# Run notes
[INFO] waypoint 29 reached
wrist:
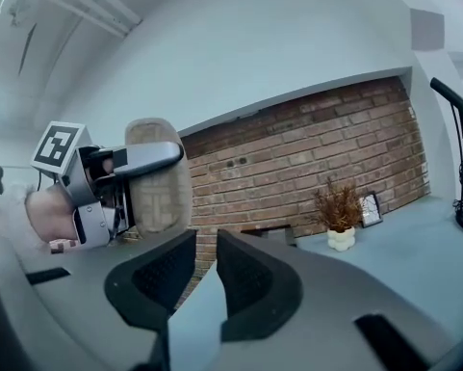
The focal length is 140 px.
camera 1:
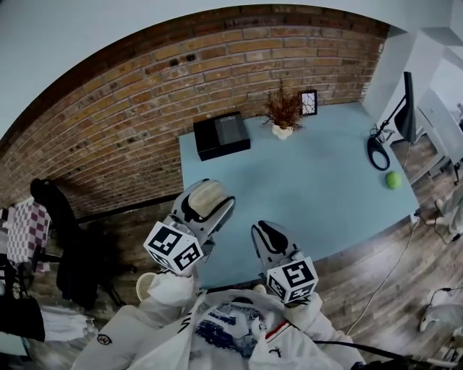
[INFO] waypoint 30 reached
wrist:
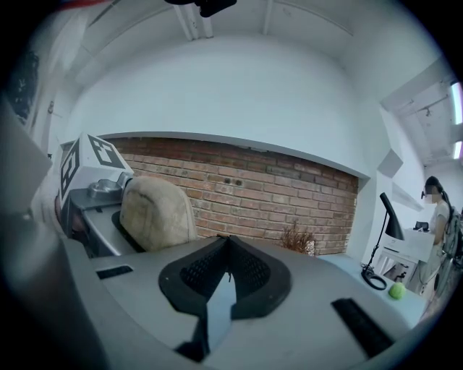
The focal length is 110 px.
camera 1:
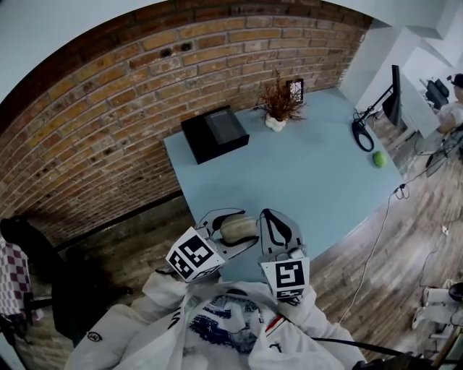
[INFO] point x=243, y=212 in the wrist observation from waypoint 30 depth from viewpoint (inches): 26.4
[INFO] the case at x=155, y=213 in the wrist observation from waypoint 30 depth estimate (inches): 2.5
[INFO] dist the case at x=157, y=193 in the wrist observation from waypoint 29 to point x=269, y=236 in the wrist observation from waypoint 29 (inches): 24.8
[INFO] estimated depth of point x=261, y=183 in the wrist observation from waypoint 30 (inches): 26.7
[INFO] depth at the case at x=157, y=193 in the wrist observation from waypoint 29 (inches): 6.3
